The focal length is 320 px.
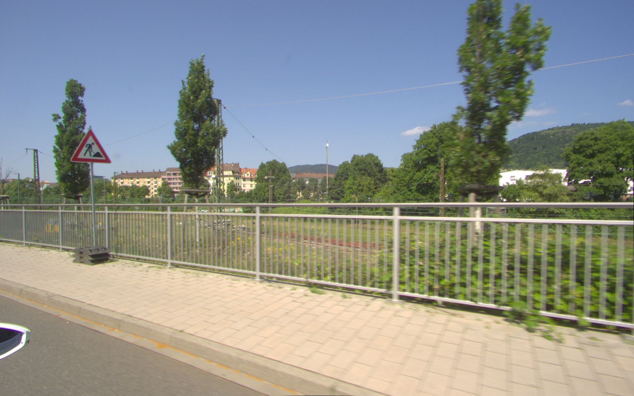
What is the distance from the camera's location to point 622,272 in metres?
3.64

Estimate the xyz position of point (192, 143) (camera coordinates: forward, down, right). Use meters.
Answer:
(8.40, -1.51, -3.24)

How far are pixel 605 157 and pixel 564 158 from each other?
7075 mm

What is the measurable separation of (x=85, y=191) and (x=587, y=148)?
79508 mm

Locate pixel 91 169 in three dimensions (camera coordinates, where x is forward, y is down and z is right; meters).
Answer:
(13.03, -1.34, -9.08)

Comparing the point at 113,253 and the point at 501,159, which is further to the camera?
the point at 113,253

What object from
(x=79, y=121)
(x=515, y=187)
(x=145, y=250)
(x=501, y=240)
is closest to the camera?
(x=501, y=240)

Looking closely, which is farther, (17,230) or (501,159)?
(17,230)

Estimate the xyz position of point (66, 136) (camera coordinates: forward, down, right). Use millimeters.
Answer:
(12137, -2432, -9385)

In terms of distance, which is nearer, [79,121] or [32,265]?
[32,265]

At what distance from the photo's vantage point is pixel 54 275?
626 centimetres

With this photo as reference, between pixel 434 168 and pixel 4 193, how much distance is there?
7634cm

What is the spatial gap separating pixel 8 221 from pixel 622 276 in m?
16.1

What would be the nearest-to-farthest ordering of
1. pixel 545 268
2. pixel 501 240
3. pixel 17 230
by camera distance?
pixel 545 268 → pixel 501 240 → pixel 17 230

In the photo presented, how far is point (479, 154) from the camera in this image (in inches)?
200

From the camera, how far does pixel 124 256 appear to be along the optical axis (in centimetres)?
856

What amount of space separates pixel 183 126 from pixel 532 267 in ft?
26.0

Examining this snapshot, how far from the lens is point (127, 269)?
6.67 m

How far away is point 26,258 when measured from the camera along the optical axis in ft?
26.3

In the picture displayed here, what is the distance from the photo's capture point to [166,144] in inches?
327

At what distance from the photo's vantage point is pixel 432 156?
257 feet

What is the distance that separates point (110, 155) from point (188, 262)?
3402 mm

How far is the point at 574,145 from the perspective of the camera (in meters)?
65.4
